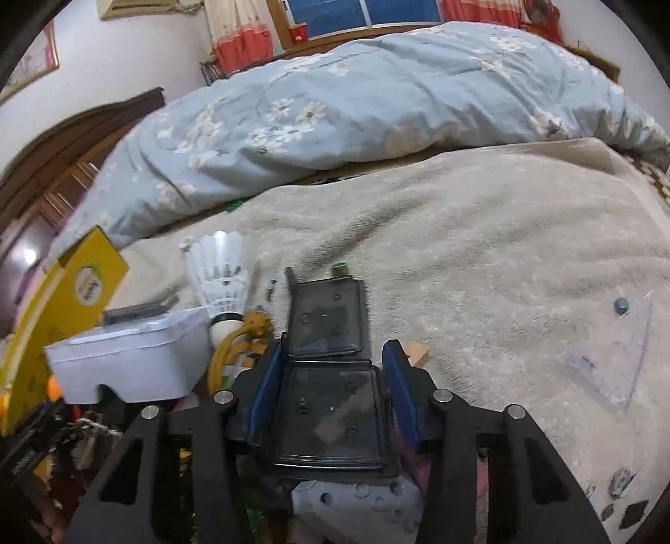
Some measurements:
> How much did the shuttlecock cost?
Can't tell from the photo.
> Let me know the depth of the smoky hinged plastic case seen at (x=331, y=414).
approximately 0.100 metres
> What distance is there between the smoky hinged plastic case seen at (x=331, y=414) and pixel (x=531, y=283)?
approximately 0.143 metres
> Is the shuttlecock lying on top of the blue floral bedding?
No, it is in front of the bedding, beside the white plastic box.
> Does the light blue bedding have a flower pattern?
Yes, white flowers.
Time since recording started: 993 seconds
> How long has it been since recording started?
It has been 993 seconds since recording started.
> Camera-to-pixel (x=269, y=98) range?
approximately 0.318 metres
